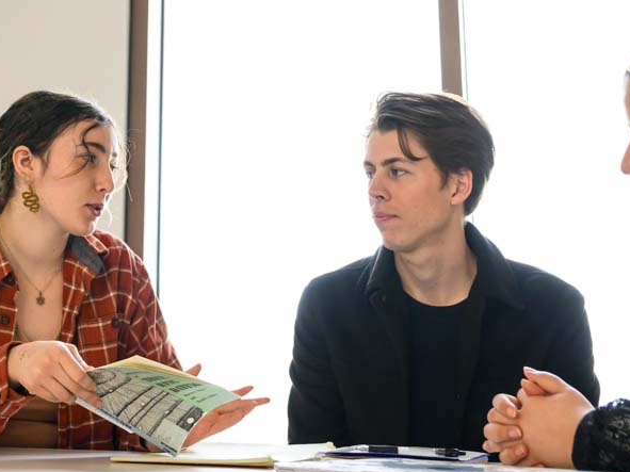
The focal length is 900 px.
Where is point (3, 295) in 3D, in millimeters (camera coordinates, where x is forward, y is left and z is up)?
(1707, 581, -112)

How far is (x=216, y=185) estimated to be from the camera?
3.53 meters

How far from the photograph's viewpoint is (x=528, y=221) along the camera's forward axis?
9.85 feet

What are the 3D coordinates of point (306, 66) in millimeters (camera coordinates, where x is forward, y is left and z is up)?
(3437, 31, 648)

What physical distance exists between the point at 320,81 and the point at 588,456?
2.60m

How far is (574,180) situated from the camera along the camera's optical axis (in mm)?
2964

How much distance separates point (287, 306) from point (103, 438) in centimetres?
154

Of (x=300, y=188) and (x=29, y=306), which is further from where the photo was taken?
(x=300, y=188)

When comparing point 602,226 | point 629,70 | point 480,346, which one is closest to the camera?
point 629,70

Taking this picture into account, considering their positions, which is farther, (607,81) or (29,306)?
(607,81)

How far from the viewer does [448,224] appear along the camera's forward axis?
1940 mm

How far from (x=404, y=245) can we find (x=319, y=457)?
83 centimetres

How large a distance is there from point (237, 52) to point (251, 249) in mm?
803

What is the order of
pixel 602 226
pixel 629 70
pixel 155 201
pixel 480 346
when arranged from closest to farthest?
pixel 629 70
pixel 480 346
pixel 602 226
pixel 155 201

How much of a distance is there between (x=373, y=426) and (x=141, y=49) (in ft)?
7.16

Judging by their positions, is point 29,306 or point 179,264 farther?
point 179,264

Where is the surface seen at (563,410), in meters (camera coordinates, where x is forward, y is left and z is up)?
(1.03, -0.29, -0.20)

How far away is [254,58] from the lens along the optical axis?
11.7 ft

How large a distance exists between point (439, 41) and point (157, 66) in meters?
1.12

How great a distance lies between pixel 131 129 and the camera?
11.2 ft

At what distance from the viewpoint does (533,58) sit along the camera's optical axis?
308cm

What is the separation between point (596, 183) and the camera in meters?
2.93

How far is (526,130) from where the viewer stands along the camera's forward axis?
3.05 m
